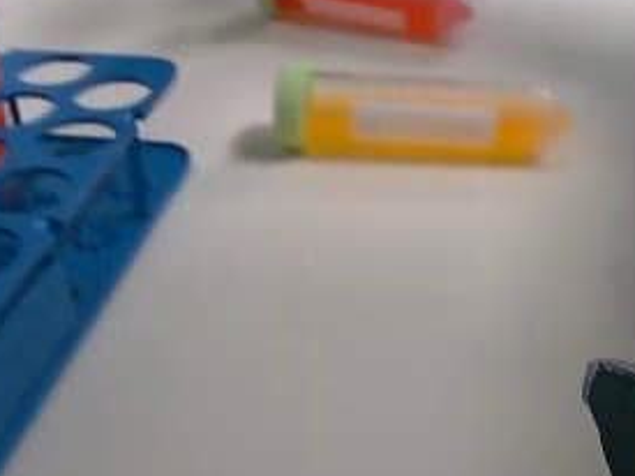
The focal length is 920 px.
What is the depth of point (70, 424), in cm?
26.1
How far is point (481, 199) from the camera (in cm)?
33.5
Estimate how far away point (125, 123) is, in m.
0.313
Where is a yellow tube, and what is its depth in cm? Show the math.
Pixel: (356, 116)
Edge pixels: (278, 107), (558, 135)
Size in the image = √((558 − 278)² + (135 − 107)²) = 281 px
Real size ≈ 10.8 cm
Depth = focal length × real size / size in the image = 920 × 10.8 / 281 = 35.4 cm
